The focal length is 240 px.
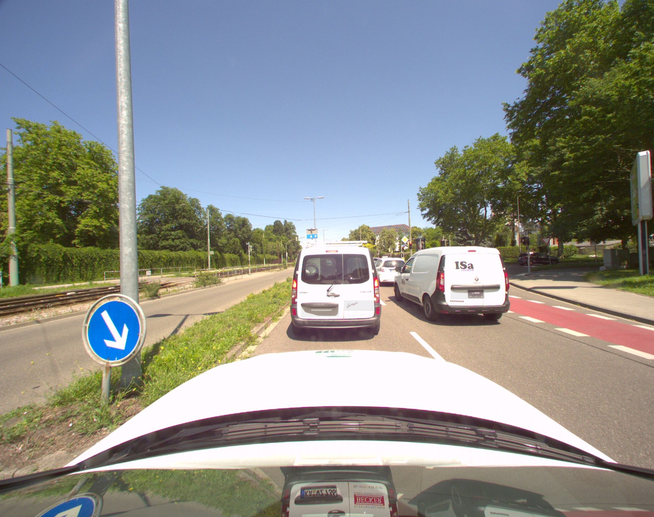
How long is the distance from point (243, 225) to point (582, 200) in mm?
67014

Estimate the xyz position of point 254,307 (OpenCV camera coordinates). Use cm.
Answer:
(-211, 134, 666)

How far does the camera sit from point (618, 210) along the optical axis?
16012 millimetres

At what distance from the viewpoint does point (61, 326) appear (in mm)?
6474

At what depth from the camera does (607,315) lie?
20.2ft

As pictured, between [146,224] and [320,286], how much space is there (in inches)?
2042

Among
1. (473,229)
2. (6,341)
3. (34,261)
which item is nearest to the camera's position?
(6,341)

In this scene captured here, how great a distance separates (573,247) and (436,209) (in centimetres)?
3498

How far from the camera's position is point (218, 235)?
45692mm

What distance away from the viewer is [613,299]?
7.49 m

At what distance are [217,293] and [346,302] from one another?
9.52 m

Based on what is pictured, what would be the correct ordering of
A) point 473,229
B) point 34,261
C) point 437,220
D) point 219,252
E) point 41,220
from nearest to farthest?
point 34,261, point 41,220, point 473,229, point 437,220, point 219,252

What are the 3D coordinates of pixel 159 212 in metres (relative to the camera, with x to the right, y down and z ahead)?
(-29.82, -7.58, 42.46)

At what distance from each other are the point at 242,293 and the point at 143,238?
146ft

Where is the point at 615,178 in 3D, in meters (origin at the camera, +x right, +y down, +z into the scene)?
(17.58, -4.78, 15.15)

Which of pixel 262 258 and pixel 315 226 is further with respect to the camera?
pixel 262 258

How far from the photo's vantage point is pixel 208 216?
43751mm

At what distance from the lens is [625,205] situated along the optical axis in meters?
15.8

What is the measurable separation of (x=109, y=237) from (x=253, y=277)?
16.2 metres

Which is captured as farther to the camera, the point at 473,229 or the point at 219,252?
the point at 219,252

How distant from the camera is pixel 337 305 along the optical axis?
4482 mm

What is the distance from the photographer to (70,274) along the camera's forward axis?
20.1 meters
